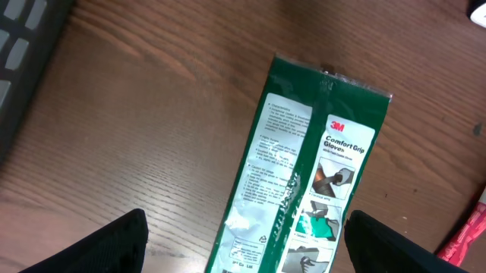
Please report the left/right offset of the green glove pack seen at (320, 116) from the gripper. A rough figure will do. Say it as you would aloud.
right by eight centimetres
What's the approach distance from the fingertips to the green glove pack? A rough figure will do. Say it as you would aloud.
eighteen centimetres
